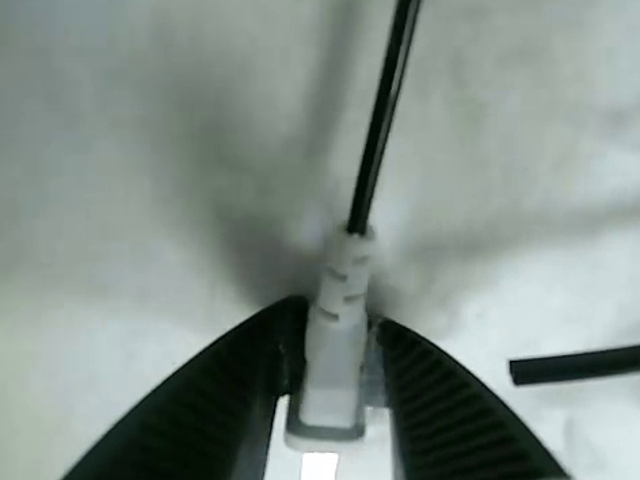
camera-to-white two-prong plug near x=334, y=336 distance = 12 centimeters
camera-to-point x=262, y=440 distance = 11 centimeters
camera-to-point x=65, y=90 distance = 11 centimeters
